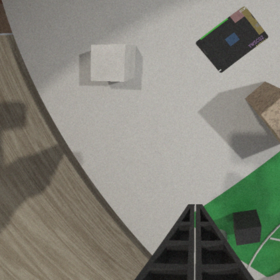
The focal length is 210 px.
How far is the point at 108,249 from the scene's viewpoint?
20.64 inches

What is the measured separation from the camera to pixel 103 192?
388 millimetres

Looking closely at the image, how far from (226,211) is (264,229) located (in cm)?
10.1

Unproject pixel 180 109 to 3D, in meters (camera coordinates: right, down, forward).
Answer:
(0.055, -0.043, 0.291)

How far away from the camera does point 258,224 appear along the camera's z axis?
0.29 meters

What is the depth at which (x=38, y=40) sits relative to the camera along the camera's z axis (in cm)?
30.3

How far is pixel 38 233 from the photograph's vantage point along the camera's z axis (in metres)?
0.37

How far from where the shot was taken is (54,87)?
0.33 m

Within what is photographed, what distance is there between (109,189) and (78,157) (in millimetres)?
79

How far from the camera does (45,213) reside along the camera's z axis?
41.2 centimetres

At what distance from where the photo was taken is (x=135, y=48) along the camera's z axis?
0.27 metres

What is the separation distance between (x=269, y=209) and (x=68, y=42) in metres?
0.44

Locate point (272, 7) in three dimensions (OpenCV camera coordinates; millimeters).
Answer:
(162, -181, 201)
